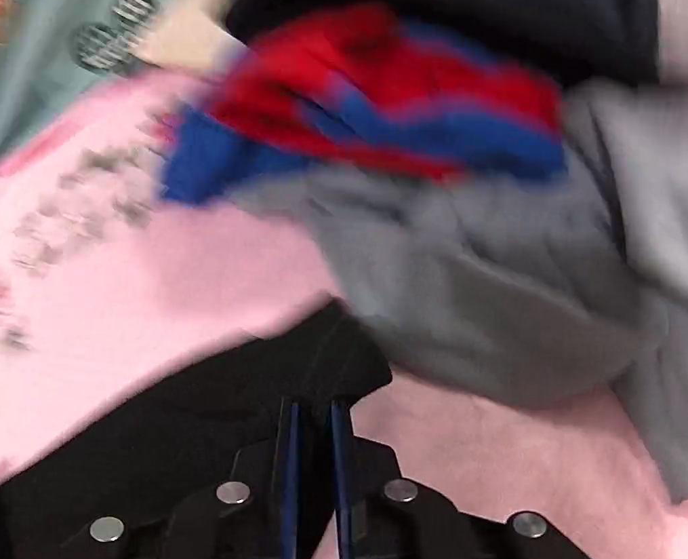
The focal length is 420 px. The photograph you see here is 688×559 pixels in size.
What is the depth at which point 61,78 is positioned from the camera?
47.0cm

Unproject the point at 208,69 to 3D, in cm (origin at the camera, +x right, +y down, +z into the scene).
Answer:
(-13.1, -21.1, 36.3)

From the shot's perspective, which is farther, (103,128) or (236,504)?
(103,128)

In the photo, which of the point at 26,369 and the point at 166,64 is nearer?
the point at 26,369

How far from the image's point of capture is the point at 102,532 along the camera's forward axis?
5.6 centimetres

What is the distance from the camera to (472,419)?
0.152m

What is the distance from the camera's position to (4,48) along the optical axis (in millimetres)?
372

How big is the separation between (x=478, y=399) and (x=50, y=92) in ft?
2.183

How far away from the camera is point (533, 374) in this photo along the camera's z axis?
14.4cm

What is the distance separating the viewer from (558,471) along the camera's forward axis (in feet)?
0.418

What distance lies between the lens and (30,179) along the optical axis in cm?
44.4

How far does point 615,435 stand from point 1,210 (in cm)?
66.3

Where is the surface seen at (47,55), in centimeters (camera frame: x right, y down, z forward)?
(-42.1, -33.7, 43.0)

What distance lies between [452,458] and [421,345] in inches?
1.86

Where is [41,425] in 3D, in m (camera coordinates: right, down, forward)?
(-0.202, 0.096, 0.214)

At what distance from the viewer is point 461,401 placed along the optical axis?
158 millimetres

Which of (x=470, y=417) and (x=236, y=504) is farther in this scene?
(x=470, y=417)

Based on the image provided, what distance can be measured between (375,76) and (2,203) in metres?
0.536

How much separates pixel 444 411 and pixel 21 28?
2.242 ft

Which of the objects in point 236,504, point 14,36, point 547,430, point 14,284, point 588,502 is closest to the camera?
point 236,504

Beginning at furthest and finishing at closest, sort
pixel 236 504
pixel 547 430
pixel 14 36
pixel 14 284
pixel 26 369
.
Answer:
pixel 14 36, pixel 14 284, pixel 26 369, pixel 547 430, pixel 236 504

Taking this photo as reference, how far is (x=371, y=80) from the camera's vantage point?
186 millimetres

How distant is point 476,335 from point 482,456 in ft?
0.151
